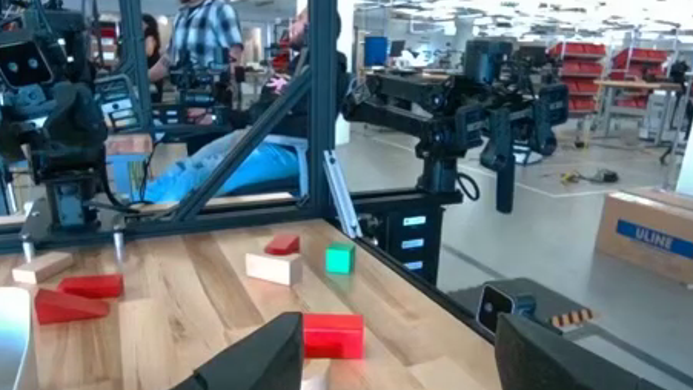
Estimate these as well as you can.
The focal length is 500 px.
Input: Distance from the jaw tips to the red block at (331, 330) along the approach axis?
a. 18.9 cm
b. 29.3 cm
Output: b. 29.3 cm
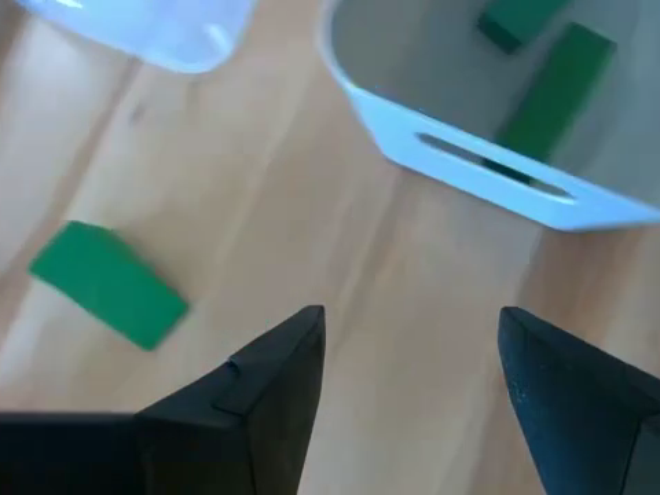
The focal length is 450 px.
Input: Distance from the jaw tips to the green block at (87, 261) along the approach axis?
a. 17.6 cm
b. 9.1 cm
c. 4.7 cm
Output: b. 9.1 cm
